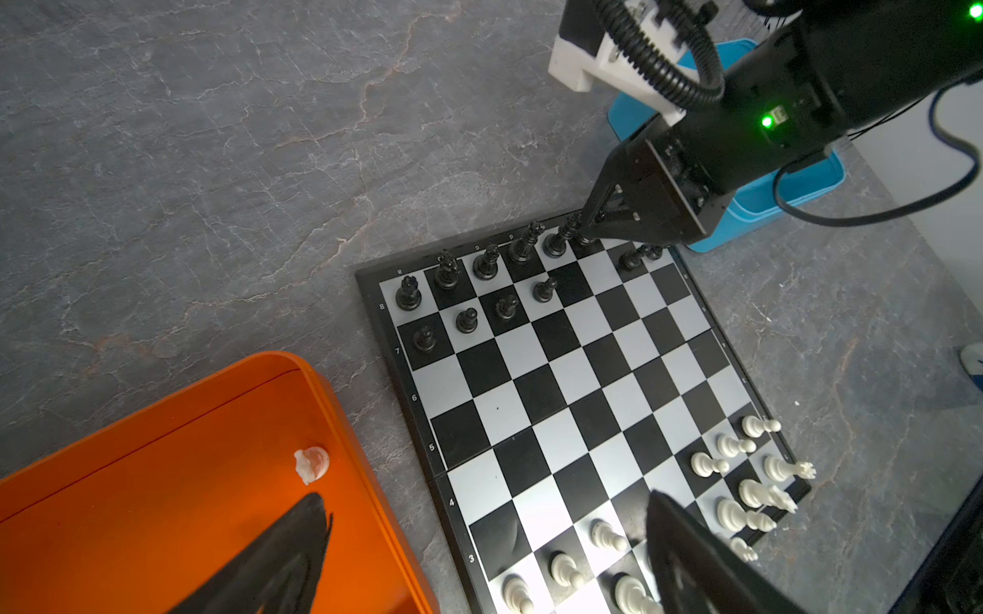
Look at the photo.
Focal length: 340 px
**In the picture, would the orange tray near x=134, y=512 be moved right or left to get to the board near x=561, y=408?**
right

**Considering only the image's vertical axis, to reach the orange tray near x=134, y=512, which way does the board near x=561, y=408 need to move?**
down

